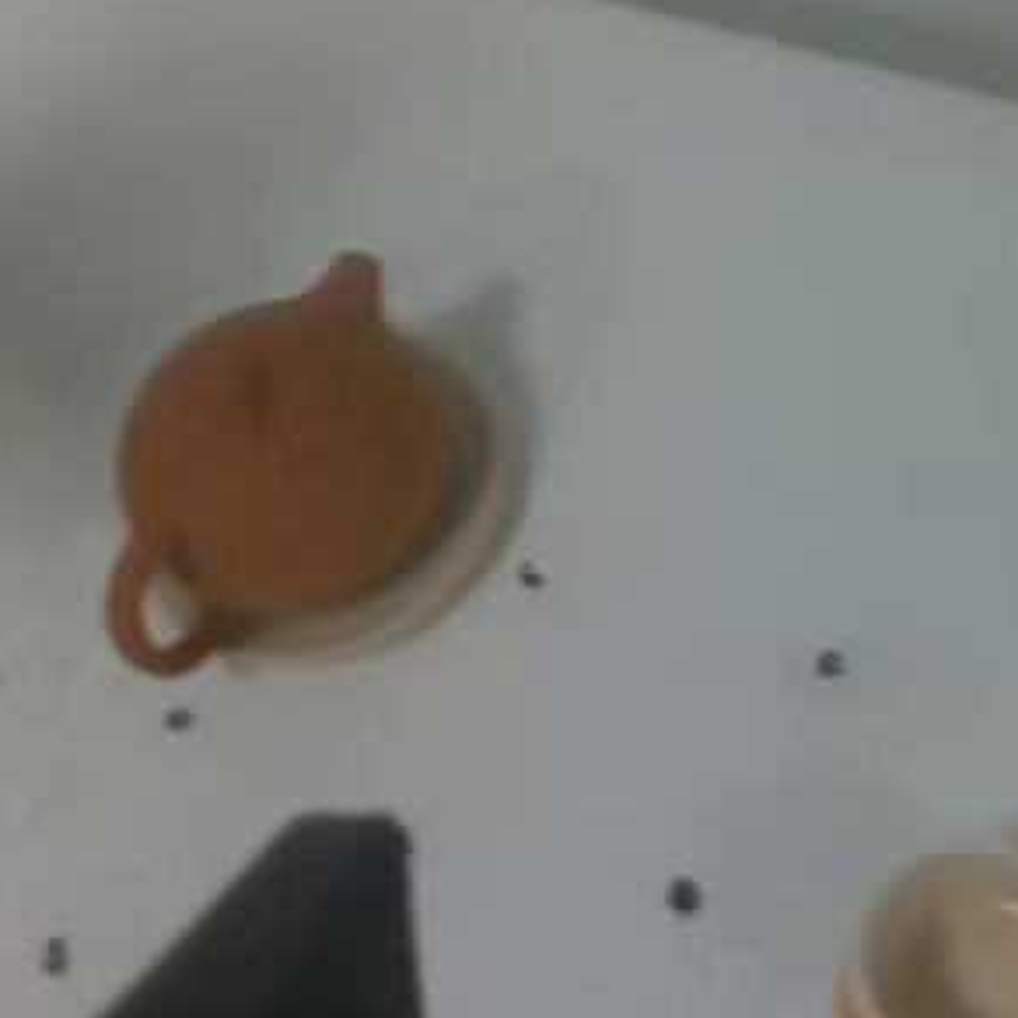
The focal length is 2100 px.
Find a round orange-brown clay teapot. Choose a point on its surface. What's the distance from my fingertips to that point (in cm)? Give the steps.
Where the fingertips would meet: pixel (852, 904), depth ≈ 12.0 cm
Round orange-brown clay teapot: pixel (292, 453), depth ≈ 56.8 cm
Forward = object depth - fingertip depth = 56.8 - 12.0 = 44.8 cm
Right of the fingertips ≈ -13.3 cm
Down from the fingertips ≈ -0.7 cm
Distance = √(forward² + right² + down²) = √(44.8² + (-13.3)² + (-0.7)²) = 46.7 cm
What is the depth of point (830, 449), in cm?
61.6
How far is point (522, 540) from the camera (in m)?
0.619
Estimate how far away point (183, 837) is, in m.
0.586
